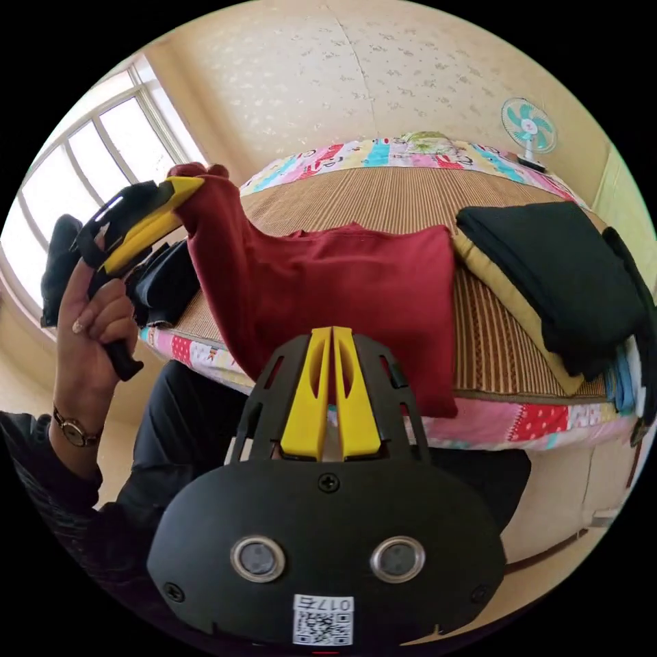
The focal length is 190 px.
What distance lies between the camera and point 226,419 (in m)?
0.473

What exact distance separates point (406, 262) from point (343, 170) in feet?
2.736

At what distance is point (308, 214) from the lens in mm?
586

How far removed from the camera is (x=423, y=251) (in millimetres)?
323

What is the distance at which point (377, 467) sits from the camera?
0.048 metres

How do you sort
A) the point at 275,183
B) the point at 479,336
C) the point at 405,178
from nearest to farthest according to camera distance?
the point at 479,336
the point at 405,178
the point at 275,183

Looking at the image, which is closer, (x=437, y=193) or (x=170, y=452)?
(x=170, y=452)

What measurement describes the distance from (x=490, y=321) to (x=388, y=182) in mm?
659

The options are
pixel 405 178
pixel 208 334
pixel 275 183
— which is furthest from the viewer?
pixel 275 183

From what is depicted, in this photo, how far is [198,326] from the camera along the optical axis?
45.7 cm

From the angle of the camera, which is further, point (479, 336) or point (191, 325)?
point (191, 325)

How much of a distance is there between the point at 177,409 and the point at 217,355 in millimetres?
213

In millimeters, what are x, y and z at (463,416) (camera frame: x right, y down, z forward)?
(191, 114, 212)

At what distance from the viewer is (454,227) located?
385mm

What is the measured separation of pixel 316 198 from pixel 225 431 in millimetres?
853

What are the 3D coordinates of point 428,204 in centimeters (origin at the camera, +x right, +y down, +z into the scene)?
(31.4, -39.1, 46.1)

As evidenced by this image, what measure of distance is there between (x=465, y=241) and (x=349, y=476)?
1.447 feet

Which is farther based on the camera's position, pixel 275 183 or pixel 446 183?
pixel 275 183

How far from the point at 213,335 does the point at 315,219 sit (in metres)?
0.457

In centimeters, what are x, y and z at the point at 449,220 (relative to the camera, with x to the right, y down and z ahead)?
(33.8, -30.8, 40.5)

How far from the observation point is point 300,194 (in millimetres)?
711

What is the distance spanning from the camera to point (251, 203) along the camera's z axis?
0.855 metres

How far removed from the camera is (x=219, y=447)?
42.9 cm
